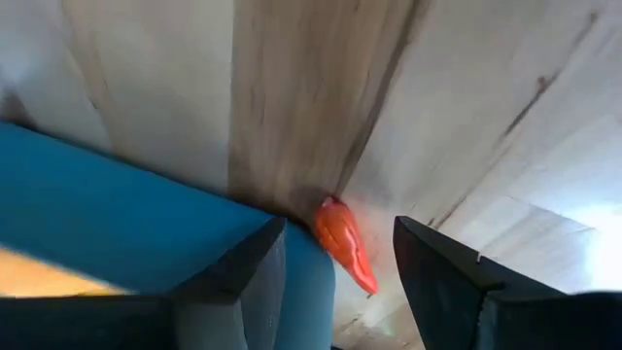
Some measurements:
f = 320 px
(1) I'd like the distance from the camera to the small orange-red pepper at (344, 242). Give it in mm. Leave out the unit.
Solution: 118
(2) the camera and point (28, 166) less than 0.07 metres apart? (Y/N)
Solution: N
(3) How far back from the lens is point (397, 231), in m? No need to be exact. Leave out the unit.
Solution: 0.10
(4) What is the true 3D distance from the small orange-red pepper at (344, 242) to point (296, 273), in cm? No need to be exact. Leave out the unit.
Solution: 2
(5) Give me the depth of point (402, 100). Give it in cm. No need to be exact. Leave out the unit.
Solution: 8
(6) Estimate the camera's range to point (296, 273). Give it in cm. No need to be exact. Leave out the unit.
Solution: 11
